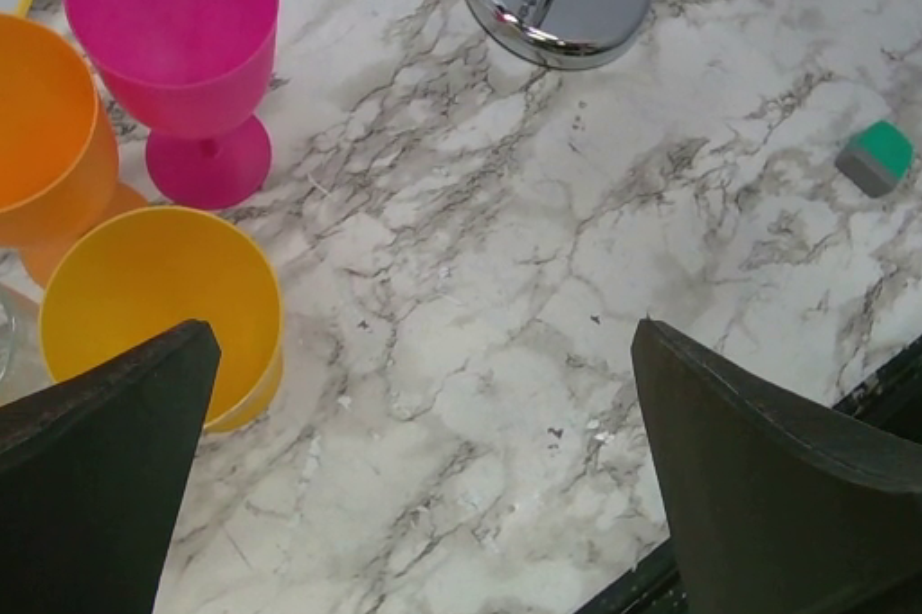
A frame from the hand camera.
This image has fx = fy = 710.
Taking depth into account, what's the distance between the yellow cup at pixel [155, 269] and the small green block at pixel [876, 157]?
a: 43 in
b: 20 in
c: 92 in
b
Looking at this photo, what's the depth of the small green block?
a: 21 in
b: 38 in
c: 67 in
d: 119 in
a
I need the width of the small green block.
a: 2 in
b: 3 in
a
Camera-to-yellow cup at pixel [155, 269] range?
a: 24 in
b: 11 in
b
